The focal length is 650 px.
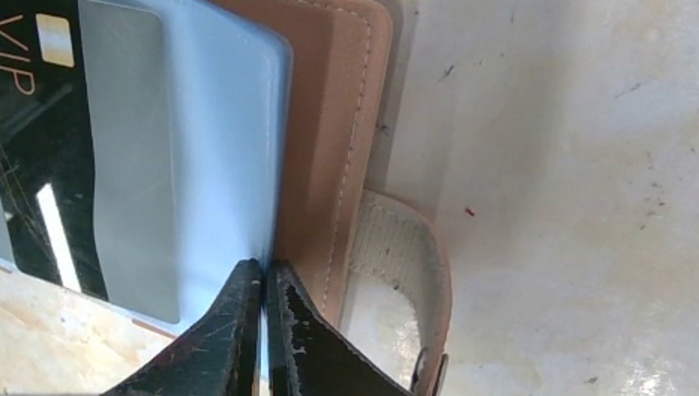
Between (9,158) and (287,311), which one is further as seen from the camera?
(9,158)

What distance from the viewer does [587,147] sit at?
12.4 centimetres

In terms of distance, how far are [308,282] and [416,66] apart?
0.195ft

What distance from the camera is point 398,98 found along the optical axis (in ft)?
0.43

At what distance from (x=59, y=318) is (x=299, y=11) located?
0.14 metres

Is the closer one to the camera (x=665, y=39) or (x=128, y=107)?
(x=665, y=39)

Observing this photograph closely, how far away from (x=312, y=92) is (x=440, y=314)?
57 millimetres

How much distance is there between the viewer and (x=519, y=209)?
0.13m

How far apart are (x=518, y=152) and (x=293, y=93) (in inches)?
1.82

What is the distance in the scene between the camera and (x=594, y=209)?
129 millimetres

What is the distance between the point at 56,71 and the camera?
5.46 inches

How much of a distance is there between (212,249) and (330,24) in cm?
6.0

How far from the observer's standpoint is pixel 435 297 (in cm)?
14.8

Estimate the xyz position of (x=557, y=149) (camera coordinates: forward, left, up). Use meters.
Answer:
(0.125, -0.038, 0.009)

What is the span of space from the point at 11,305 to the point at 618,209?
18.7cm

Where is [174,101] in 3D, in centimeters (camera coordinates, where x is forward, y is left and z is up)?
(13.5, 3.7, 2.1)

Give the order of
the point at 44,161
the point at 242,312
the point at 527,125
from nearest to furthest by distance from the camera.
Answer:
the point at 242,312 < the point at 527,125 < the point at 44,161

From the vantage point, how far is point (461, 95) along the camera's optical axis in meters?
0.13

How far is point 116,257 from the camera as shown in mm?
162

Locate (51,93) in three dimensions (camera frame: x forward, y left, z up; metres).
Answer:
(0.142, 0.069, 0.024)

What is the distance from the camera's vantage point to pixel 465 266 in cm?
14.4

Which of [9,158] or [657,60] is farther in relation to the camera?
[9,158]

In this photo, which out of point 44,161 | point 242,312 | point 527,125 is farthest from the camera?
point 44,161
